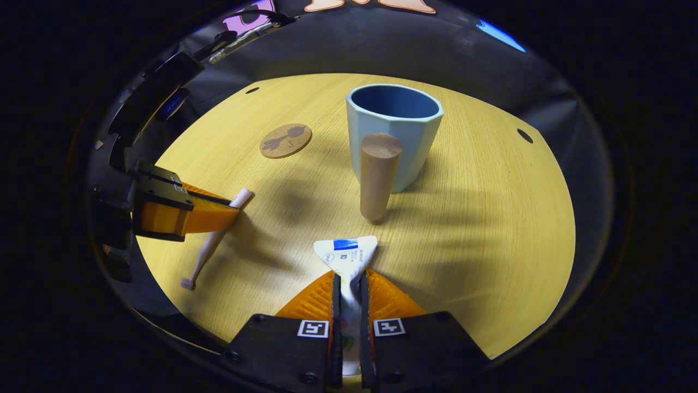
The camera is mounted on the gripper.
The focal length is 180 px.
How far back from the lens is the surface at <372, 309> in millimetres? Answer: 82 mm.
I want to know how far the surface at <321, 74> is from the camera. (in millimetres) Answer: 434 mm.
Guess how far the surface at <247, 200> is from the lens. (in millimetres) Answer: 192 mm.
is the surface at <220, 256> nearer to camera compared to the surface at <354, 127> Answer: No.
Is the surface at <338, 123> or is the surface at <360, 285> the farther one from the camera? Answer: The surface at <338, 123>.
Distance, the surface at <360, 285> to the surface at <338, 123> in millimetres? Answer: 255 mm.
